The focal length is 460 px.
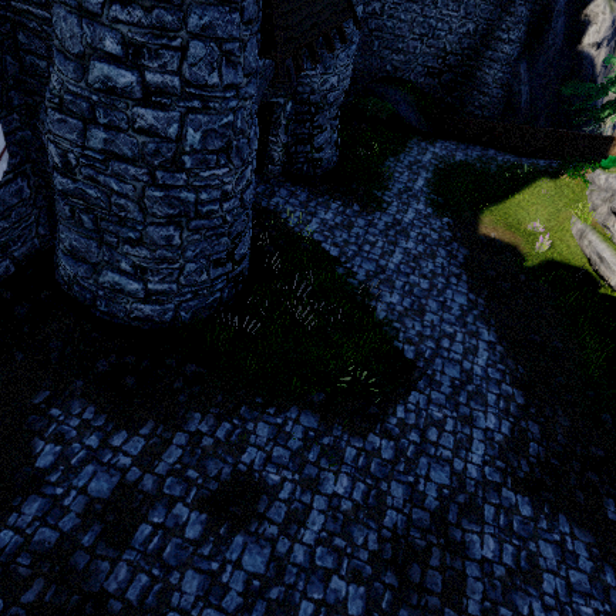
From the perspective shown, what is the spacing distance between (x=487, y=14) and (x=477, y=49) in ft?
4.87

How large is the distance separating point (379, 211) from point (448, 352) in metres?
6.05

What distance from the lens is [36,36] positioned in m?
7.65

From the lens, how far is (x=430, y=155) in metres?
19.9

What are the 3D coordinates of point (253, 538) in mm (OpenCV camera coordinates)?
(-885, 3748, 7623)

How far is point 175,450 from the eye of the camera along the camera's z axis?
831 centimetres

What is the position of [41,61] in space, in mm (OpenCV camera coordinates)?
(-4783, -4439, 7933)

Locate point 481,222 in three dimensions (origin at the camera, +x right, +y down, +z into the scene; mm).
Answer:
(6393, -3181, 16704)

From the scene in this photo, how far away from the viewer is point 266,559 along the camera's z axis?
745 cm

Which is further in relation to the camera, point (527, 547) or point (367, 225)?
point (367, 225)

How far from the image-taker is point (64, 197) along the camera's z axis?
28.9 ft

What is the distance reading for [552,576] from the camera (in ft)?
26.6

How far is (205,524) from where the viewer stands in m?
7.60

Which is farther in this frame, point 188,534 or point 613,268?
point 613,268

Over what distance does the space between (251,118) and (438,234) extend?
8.79 metres

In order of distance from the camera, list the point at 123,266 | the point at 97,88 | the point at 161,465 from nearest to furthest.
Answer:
the point at 97,88 < the point at 161,465 < the point at 123,266

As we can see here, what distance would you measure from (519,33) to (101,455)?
24.7 metres

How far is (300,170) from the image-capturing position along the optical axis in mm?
16061

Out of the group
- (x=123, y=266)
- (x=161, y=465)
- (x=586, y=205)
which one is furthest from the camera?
(x=586, y=205)

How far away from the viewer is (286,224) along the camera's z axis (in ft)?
45.6

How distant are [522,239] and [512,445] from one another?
8.94m

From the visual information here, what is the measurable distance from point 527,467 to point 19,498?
9.47 meters

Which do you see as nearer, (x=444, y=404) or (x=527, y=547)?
(x=527, y=547)
